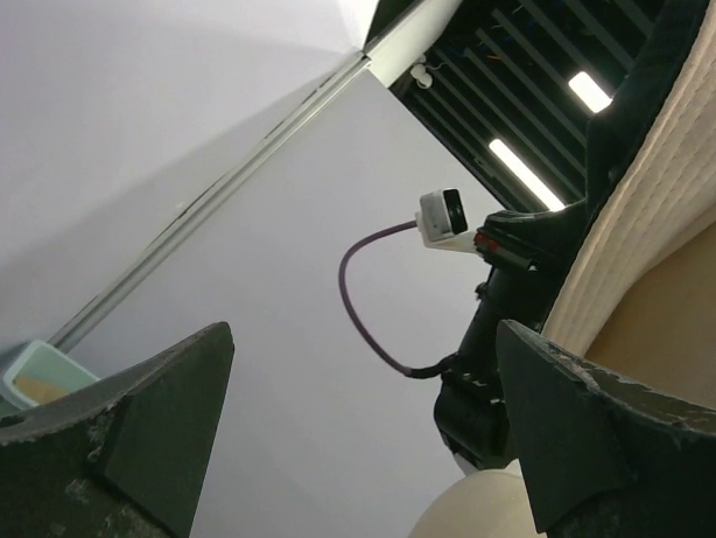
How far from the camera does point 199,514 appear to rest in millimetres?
816

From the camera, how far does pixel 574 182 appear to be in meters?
2.399

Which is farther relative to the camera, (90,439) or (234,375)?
(234,375)

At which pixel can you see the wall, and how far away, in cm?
(268, 258), 87.8 cm

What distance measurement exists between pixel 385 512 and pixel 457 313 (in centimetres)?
42.1

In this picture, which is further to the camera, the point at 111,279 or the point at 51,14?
the point at 111,279

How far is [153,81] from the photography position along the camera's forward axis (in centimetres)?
41.7

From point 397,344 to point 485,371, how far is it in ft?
1.731

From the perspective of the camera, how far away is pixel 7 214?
39.1cm

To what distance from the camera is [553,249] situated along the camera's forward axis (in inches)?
13.77

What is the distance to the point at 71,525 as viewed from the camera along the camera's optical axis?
0.070 metres

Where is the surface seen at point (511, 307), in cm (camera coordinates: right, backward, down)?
(12.6, -37.1, 3.2)

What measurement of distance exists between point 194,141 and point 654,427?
0.631 m

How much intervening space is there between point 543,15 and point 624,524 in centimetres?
211.0

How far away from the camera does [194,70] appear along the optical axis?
0.461 m

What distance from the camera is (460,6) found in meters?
1.999

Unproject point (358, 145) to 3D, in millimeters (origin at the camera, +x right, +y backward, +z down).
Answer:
(1, -928, -252)

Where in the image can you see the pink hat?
[676, 176]

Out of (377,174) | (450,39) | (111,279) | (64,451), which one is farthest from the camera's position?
(450,39)
